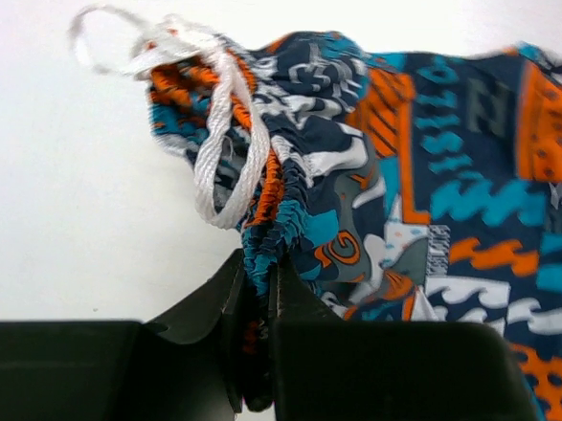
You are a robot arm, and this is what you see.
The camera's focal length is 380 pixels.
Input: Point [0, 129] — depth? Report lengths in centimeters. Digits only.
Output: 39.1
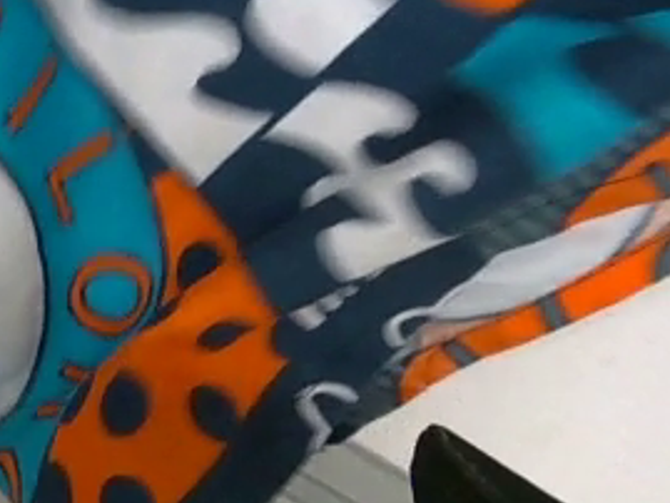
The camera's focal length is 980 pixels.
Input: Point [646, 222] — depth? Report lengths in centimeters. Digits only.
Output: 24.3
